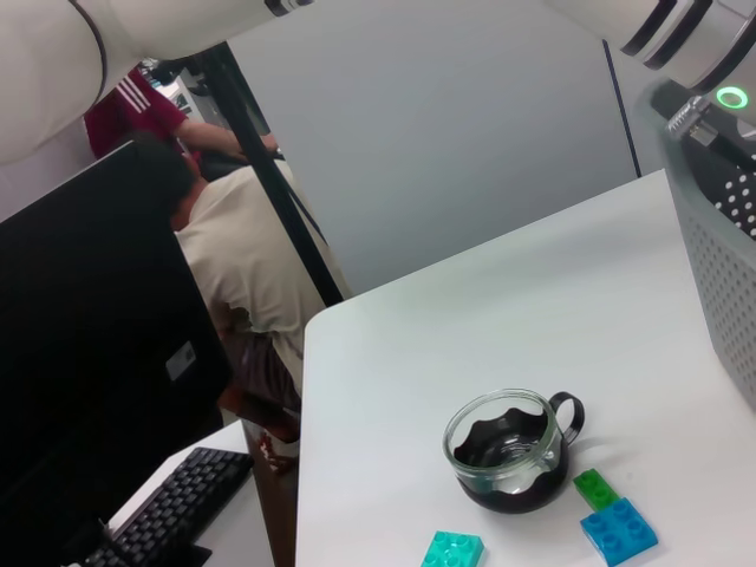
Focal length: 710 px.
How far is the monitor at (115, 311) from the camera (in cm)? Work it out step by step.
Real size ≈ 41.1 cm
Opposite edges: (115, 150), (115, 512)
Size in pixels = 512 - 150 = 362 px
Distance from the camera = focal length * real size / size in pixels = 710 * 41.1 / 362 = 80.6 cm
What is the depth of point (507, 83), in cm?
82.1
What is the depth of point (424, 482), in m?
0.511
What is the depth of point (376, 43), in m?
0.797
